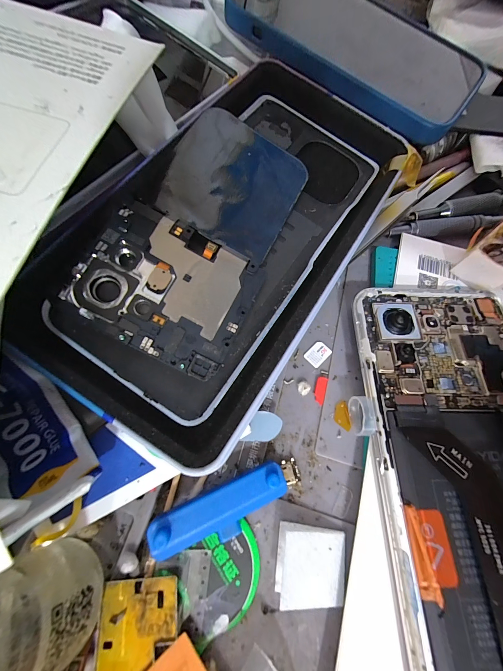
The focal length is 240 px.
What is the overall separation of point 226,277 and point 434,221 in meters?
0.136

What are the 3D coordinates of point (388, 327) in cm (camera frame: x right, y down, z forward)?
(6.3, -0.4, 11.2)

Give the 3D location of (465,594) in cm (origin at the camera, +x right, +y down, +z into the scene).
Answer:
(6.7, 8.2, 7.7)

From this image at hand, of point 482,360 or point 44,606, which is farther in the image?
point 482,360

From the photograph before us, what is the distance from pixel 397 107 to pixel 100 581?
261 millimetres

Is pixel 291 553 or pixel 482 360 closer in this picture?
pixel 291 553

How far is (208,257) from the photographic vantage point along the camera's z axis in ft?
0.336

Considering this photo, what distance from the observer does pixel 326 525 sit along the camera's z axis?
0.094 m

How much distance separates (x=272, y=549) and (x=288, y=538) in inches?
0.53

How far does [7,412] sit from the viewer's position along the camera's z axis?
0.086 m

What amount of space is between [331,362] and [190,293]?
0.074 meters

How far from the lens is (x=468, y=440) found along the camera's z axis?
94mm

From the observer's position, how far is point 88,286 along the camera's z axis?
0.092m

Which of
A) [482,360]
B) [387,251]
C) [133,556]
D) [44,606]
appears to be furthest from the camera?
[387,251]

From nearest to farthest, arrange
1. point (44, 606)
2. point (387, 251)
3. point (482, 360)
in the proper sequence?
point (44, 606) < point (482, 360) < point (387, 251)

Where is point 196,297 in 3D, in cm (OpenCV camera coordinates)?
(-2.2, -1.5, 9.8)

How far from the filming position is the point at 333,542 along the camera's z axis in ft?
0.294

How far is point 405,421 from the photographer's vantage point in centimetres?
9.7

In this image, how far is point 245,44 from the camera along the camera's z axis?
0.518 feet

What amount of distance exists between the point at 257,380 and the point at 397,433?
0.059 metres

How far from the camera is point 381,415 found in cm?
9.8

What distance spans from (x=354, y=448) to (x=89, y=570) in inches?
4.10
